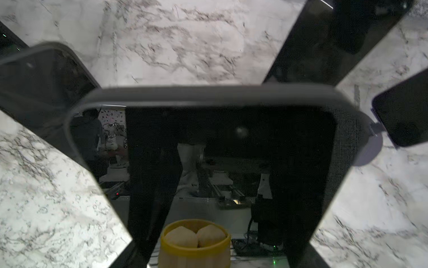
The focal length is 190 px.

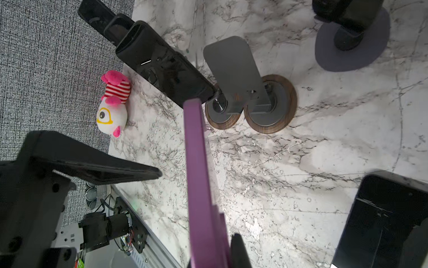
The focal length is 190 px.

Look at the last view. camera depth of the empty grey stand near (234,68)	9.5 inches.
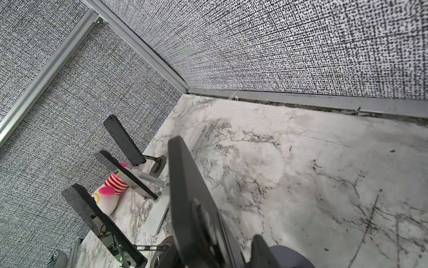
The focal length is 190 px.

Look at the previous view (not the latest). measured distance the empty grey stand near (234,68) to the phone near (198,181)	8.0 inches.
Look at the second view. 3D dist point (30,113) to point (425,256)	36.4 inches.
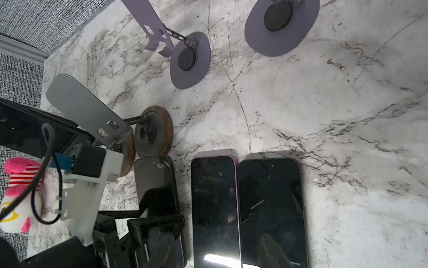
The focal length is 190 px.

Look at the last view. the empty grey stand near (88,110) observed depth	9.8 inches.
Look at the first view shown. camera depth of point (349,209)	11.1 inches.
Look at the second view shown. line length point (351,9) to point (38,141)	11.5 inches.
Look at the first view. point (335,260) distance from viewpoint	10.6 inches.
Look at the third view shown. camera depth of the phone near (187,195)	3.1 inches.
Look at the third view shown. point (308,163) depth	9.8 inches.
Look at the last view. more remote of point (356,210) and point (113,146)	Point (113,146).
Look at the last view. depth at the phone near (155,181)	11.7 inches.
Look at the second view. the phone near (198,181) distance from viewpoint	2.4 inches.
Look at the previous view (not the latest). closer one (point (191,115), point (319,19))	Point (319,19).
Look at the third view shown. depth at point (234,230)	10.8 inches.
